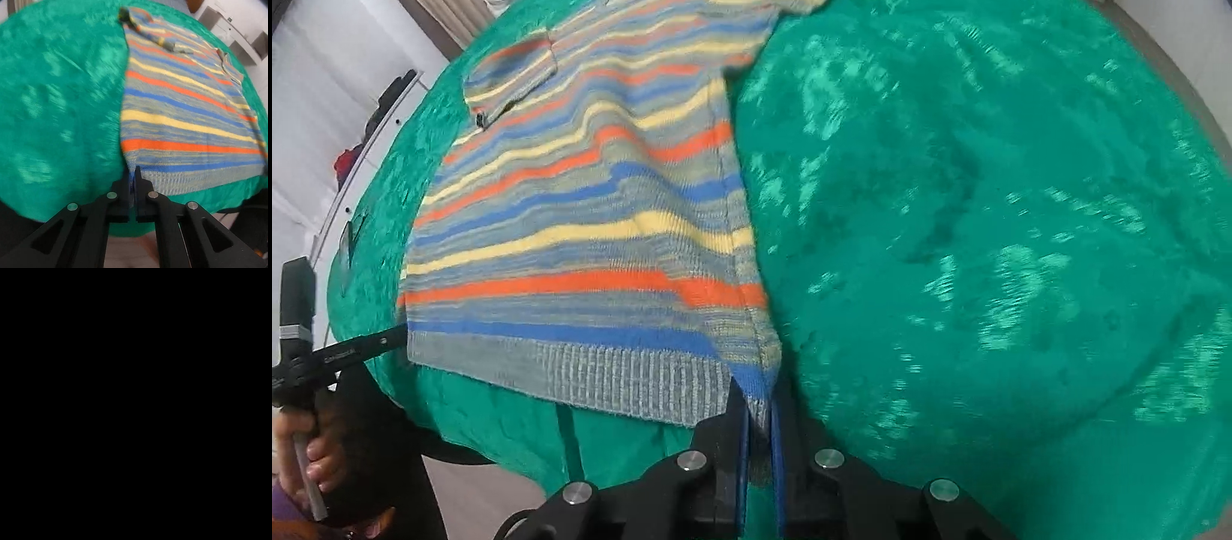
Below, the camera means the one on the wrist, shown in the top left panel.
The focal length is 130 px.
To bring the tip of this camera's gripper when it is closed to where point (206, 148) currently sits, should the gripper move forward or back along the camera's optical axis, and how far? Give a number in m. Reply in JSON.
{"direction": "forward", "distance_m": 0.024}

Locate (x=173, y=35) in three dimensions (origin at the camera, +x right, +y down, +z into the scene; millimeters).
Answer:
(110, -270, 260)

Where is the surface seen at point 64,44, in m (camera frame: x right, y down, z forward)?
(-0.108, -0.143, 0.144)

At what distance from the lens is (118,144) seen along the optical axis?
0.122 m

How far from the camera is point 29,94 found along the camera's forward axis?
0.107 metres

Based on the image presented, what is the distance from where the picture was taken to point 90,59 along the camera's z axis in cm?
14.3

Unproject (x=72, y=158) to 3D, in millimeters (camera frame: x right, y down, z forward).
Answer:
(-59, 23, 111)

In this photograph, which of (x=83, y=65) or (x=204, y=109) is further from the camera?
(x=204, y=109)

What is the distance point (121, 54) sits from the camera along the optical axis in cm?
16.1

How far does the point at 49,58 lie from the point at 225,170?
308 millimetres

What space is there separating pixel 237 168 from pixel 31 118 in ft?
1.012

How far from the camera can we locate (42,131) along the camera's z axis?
10.6 centimetres

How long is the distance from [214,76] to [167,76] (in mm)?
164

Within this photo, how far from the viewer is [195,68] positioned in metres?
0.211

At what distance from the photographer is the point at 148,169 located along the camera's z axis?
122mm

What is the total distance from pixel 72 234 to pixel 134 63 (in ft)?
0.633

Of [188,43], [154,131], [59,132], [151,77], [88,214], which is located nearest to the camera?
[88,214]

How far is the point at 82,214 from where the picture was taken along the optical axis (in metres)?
0.060

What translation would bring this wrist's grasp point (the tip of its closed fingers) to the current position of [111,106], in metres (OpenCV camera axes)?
(-0.020, -0.067, 0.002)

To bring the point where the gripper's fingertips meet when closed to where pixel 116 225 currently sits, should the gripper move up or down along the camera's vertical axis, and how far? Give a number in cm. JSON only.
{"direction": "down", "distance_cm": 5.0}

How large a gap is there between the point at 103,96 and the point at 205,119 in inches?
5.81

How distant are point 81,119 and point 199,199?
169mm

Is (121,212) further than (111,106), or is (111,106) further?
(111,106)

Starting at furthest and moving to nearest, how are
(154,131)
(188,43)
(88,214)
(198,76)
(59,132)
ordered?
(188,43), (198,76), (154,131), (59,132), (88,214)

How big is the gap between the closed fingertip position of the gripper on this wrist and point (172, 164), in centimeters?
4.6

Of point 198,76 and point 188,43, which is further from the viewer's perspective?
point 188,43

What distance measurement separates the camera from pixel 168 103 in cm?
15.6
